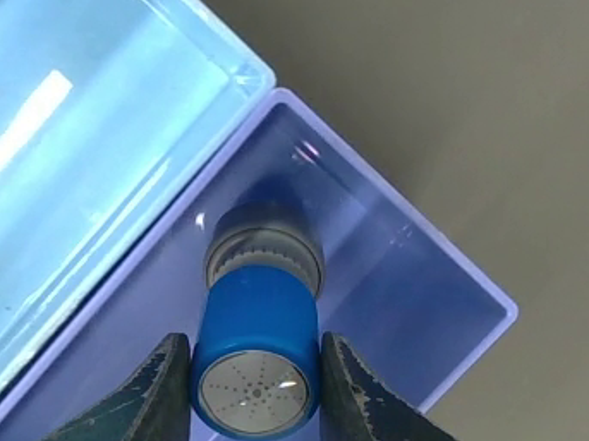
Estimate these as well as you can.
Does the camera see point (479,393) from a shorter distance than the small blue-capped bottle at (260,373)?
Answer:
No.
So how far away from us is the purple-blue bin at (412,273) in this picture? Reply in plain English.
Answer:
About 193 mm from the camera.
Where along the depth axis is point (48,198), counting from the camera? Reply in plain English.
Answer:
It's roughly 194 mm from the lens.
